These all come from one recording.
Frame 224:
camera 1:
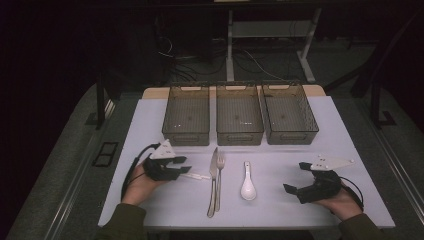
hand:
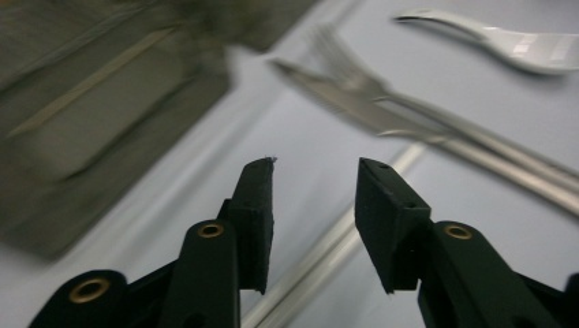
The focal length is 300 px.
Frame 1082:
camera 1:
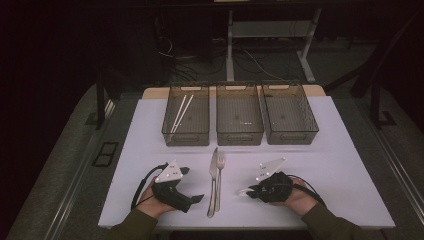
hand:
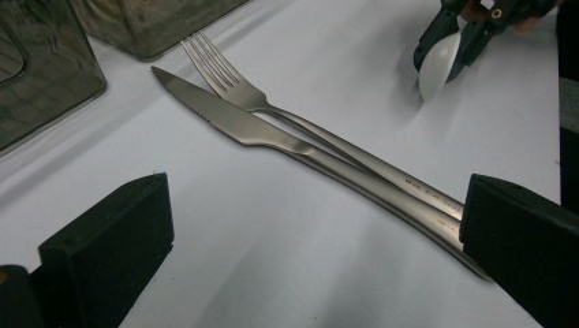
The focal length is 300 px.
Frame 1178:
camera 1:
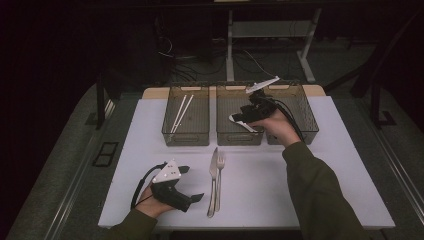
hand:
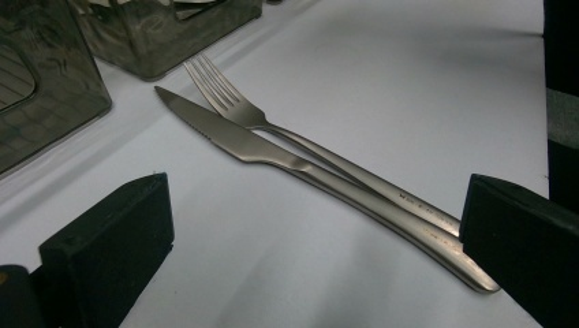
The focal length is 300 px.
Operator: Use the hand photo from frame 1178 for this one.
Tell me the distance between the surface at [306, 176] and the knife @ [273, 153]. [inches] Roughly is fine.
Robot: roughly 1 inch
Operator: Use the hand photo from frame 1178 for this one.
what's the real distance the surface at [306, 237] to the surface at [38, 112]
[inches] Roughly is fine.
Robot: roughly 6 inches
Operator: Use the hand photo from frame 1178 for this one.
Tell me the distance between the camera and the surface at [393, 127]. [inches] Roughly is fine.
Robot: roughly 8 inches
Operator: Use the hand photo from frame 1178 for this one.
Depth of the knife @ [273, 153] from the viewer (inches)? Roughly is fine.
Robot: roughly 7 inches
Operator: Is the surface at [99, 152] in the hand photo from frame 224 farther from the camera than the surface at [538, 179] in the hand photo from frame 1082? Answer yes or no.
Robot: no
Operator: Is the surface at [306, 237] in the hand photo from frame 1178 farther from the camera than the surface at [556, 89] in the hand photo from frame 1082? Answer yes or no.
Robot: no
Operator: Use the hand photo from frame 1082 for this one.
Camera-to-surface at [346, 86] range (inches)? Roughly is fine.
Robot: roughly 8 inches
